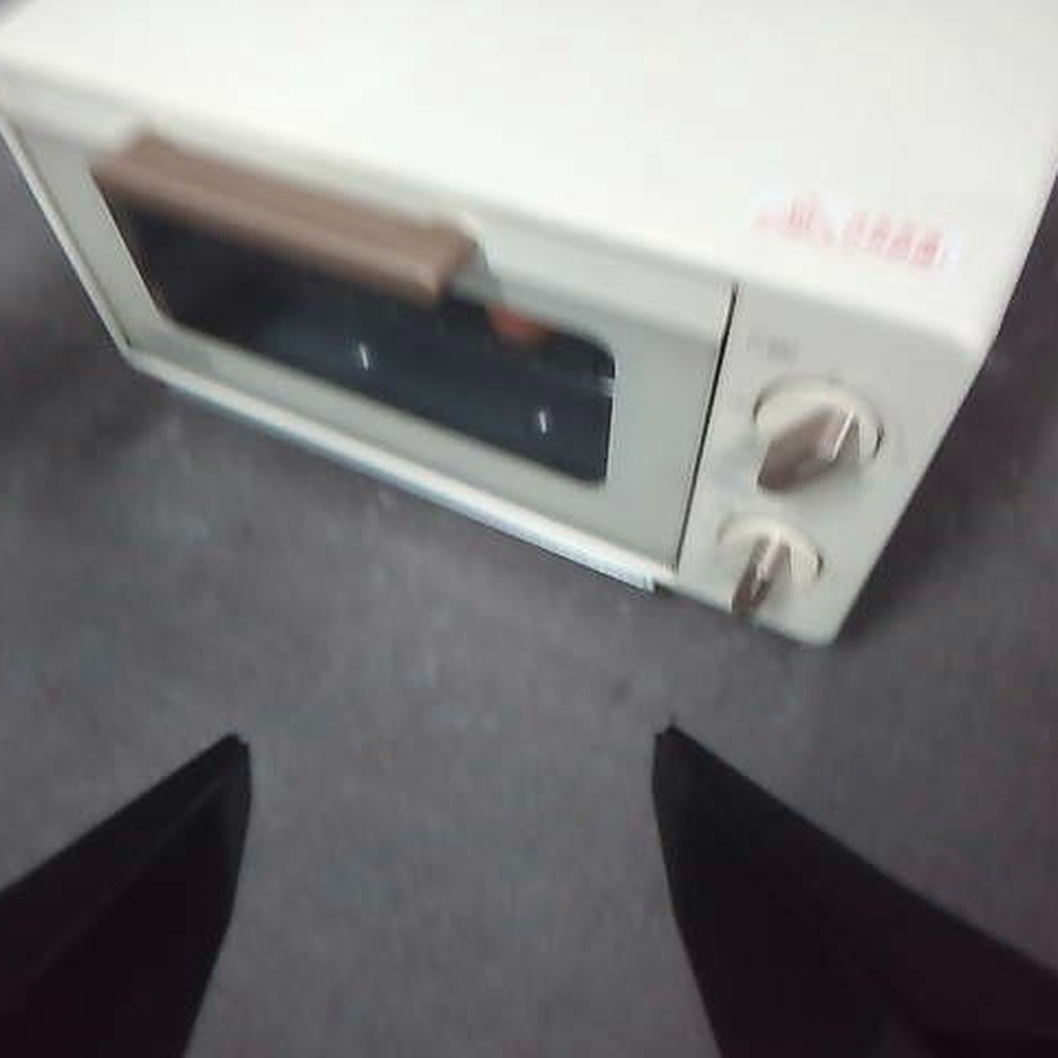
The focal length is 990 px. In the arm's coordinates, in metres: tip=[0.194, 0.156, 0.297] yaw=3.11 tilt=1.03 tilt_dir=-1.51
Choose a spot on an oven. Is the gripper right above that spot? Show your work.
Oven: pixel (609, 133)
Going straight down, the gripper lands: below the picture
Offset right in the picture: about 0.038 m
Offset up in the picture: about 0.227 m
Picture right, in the arm's axes = (cos(yaw), sin(yaw)) = (cos(3.11), sin(3.11)) = (-1.000, 0.032)
Picture up, in the arm's axes = (-sin(yaw), cos(yaw)) = (-0.032, -1.000)
Move = offset right * picture right + offset up * picture up = 0.038 * (-1.000, 0.032) + 0.227 * (-0.032, -1.000) = (-0.045, -0.226) m
Goal = tip + move = (0.194, 0.156) + (-0.045, -0.226) = (0.149, -0.070) m
Distance to move = sqrt((-0.045)^2 + (-0.226)^2) = 0.230 m
Lined up (within 0.02 m)? 0.230 >= 0.02, so no
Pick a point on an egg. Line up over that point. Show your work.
Egg: pixel (514, 325)
Going straight down, the gripper lands: below the picture
Offset right in the picture: about 0.004 m
Offset up in the picture: about 0.214 m
Picture right, in the arm's axes = (cos(yaw), sin(yaw)) = (cos(3.11), sin(3.11)) = (-1.000, 0.032)
Picture up, in the arm's axes = (-sin(yaw), cos(yaw)) = (-0.032, -1.000)
Move = offset right * picture right + offset up * picture up = 0.004 * (-1.000, 0.032) + 0.214 * (-0.032, -1.000) = (-0.011, -0.214) m
Goal = tip + move = (0.194, 0.156) + (-0.011, -0.214) = (0.183, -0.058) m
Distance to move = sqrt((-0.011)^2 + (-0.214)^2) = 0.214 m
Lined up before moving (within 0.02 m)? 0.214 >= 0.02, so no
